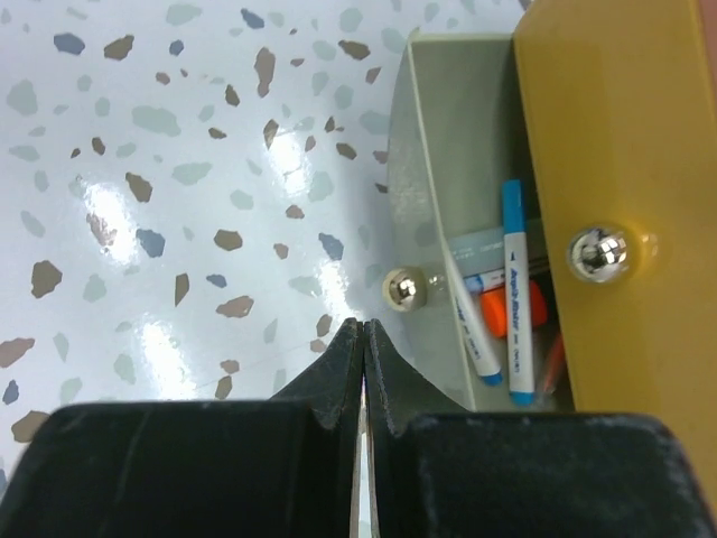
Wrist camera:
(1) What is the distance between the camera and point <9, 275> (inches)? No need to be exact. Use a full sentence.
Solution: Point <9, 275> sits 9 in from the camera.
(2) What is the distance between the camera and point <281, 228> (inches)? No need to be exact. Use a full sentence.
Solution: Point <281, 228> sits 10 in from the camera.
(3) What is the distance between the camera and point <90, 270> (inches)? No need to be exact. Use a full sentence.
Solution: Point <90, 270> sits 9 in from the camera.
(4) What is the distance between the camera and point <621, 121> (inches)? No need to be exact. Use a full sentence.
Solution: Point <621, 121> sits 6 in from the camera.
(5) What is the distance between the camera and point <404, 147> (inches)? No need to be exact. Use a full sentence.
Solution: Point <404, 147> sits 8 in from the camera.
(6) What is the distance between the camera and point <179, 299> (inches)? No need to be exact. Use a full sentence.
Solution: Point <179, 299> sits 10 in from the camera.
